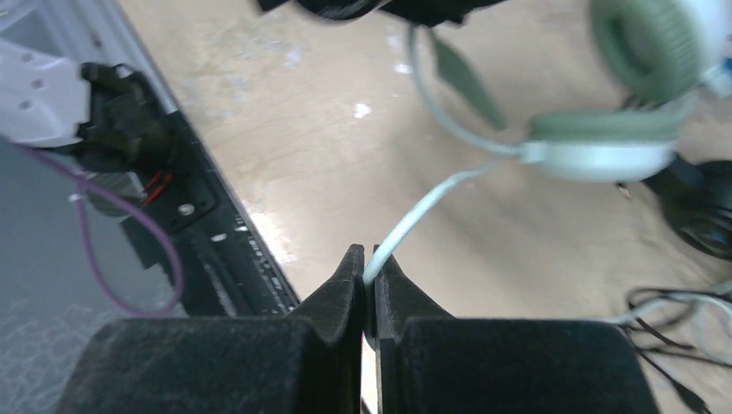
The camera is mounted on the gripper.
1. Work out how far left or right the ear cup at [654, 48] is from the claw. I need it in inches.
7.6 in to the right, roughly.
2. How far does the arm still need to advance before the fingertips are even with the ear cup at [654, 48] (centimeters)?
16.3 cm ahead.
